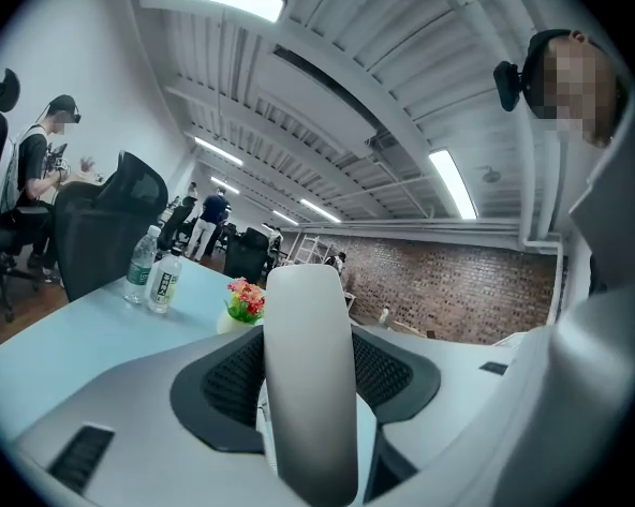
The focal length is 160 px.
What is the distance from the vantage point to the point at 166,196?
46.1 centimetres

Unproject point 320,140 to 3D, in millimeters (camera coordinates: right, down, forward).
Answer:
(62, -1931, 2415)

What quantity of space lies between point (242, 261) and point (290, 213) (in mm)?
4434

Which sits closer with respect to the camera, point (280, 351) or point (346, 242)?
point (280, 351)

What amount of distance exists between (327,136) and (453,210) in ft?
7.19

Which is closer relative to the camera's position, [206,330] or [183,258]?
[206,330]

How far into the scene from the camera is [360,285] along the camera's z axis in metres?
3.88

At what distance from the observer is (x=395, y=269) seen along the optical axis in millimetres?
3315

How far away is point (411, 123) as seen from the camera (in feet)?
4.32

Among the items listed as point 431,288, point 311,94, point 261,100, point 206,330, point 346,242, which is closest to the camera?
point 206,330

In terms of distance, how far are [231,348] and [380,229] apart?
13.910 feet

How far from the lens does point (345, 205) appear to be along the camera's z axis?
4.39 metres

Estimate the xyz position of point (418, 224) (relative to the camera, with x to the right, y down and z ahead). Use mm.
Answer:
(1937, -533, 2794)

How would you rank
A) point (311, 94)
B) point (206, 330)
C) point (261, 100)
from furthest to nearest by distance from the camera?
point (261, 100) > point (311, 94) > point (206, 330)

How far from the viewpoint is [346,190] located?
124.63 inches

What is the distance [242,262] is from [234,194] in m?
4.45

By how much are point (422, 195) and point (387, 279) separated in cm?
182.8

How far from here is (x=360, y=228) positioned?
448.9 centimetres

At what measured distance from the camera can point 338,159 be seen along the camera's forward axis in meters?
2.73

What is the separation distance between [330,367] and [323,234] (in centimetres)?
595.9

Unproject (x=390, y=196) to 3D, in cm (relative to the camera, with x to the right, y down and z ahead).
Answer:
(155.9, -118.5, 314.5)

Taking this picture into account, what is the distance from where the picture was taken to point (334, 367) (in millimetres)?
82

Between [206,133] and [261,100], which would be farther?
[206,133]
